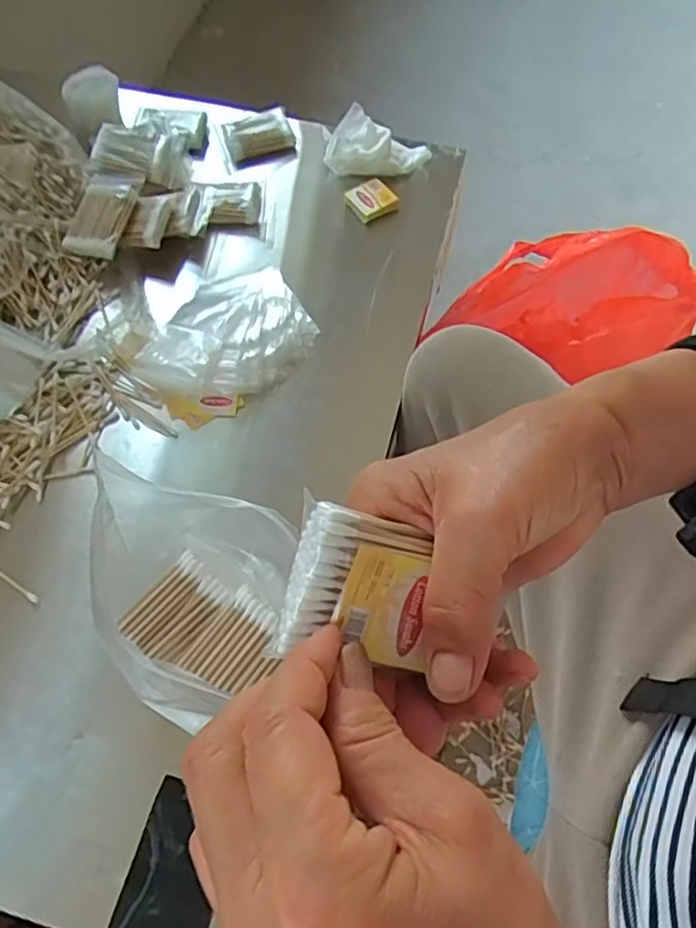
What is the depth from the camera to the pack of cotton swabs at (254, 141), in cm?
72.2
